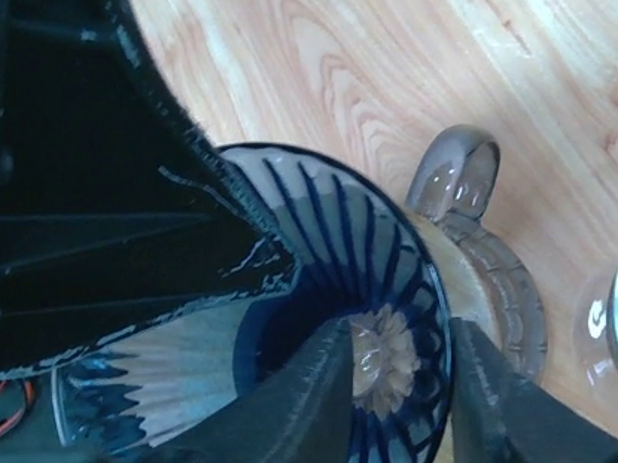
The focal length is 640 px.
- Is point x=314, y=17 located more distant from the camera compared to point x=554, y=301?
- Yes.
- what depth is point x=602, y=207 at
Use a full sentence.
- From the look of it, point x=602, y=207 is 265mm from the camera.
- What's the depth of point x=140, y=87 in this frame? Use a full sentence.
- From the look of it, point x=140, y=87 is 112mm from the camera.
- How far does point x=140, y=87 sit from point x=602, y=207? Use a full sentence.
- The segment joining point x=602, y=207 and point x=140, y=87 has a length of 219mm.
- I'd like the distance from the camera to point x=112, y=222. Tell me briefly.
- Looking through the camera, point x=112, y=222 is about 125mm away.
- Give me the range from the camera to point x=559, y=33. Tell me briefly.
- Point x=559, y=33 appears at a camera distance of 289mm.
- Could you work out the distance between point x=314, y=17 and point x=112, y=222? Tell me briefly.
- The distance of point x=314, y=17 from point x=112, y=222 is about 246mm.
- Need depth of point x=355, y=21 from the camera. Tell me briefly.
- The camera's distance to point x=355, y=21 comes out to 331mm.
